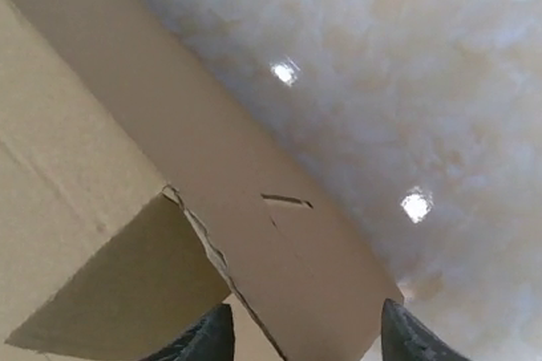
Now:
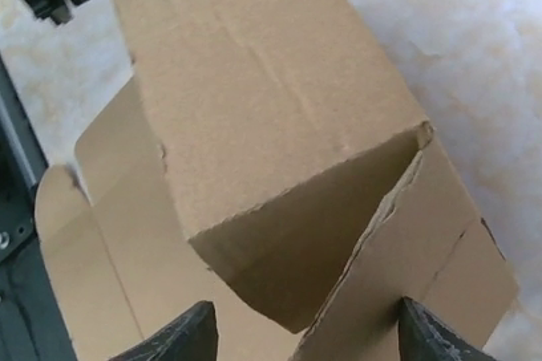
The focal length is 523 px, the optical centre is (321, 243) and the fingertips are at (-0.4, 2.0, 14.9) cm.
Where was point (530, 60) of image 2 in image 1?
[323, 13]
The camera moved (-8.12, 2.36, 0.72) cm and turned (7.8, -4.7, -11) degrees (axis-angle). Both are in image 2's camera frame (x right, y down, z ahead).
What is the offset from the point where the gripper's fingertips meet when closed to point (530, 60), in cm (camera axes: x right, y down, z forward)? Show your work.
Same point in image 1: (323, 13)
Lens distortion: small
Corrected for the turn = (323, 13) rotated by (-7.8, 4.7, 11) degrees = (400, 100)
Disparity in x = 400 - 530 = -130 px
Pixels from centre = 400 - 321 = 79 px
Depth = (focal length * move right - pixels from centre * move ahead) / disparity = (523 * (-8.12) - 79 * 0.72) / (-130) = (-4246.76 - 56.88) / (-130) = -4303.64 / (-130) = 33.1 cm
Right of the camera ≈ 13.4 cm
Down from the camera ≈ -11.8 cm
Offset = (right, down, depth) - fingertips = (13.4, -11.8, 33.1) - (-0.4, 2.0, 14.9) = (13.8, -13.8, 18.2) cm
Would the fingertips close on that exact spot? no
